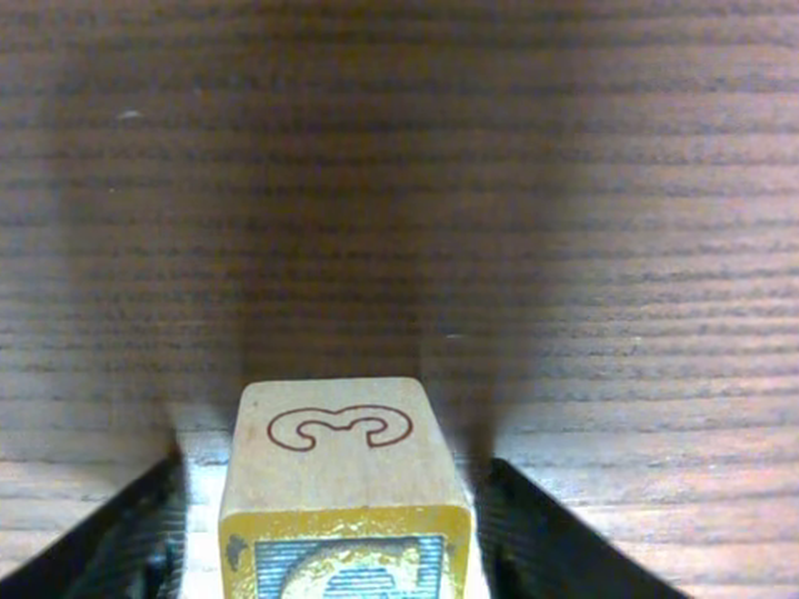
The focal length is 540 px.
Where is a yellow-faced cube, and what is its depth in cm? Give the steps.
Pixel: (345, 524)
Edges: (225, 488), (463, 488)
Span in pixels = 463 - 225 = 238 px
Physical span ≈ 2.9 cm
Distance from the camera = focal length * physical span / span in pixels = 540 * 2.9 / 238 = 6.6 cm
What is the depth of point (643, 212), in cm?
8.2
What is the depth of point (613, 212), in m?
0.081
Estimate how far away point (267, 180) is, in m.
0.077
